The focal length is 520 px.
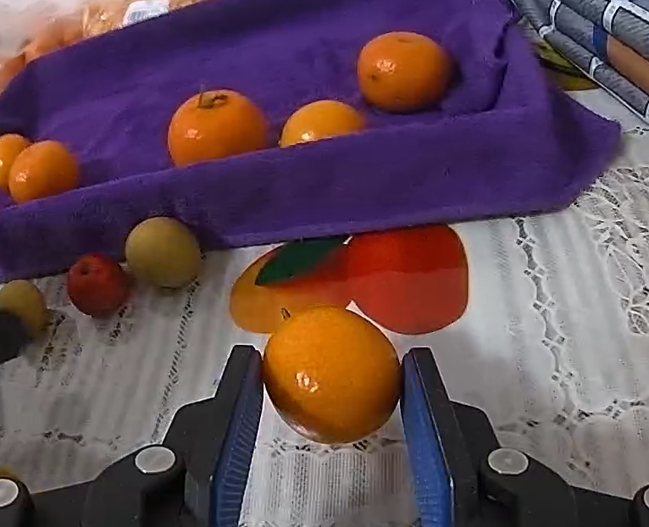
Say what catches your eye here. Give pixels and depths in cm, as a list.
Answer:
- purple towel-lined tray [364,196]: 17.9 cm
- small red apple [97,283]: 18.2 cm
- tablecloth [618,332]: 13.8 cm

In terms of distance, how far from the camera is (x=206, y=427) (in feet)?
0.295

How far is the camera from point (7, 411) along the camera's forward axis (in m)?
0.170

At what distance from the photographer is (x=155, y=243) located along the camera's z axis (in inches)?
7.08

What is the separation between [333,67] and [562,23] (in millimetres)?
125

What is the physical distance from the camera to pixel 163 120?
27.9cm

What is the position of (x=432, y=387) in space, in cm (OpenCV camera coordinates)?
(2.1, 2.5, 10.0)

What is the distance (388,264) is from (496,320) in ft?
0.141

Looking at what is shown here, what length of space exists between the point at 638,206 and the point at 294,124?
13.4 cm

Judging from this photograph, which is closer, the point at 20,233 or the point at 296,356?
the point at 296,356

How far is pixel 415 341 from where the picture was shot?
0.156 meters

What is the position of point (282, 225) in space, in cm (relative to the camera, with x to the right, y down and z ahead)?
(-1.5, -1.4, 18.8)

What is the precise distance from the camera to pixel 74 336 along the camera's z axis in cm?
18.9

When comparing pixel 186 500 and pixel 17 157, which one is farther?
pixel 17 157

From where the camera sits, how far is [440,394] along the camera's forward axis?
9.8cm

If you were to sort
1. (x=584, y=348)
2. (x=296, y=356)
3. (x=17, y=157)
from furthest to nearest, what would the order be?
(x=17, y=157) > (x=584, y=348) > (x=296, y=356)

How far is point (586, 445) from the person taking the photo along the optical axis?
11.9cm

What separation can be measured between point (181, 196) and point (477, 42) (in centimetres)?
13.9
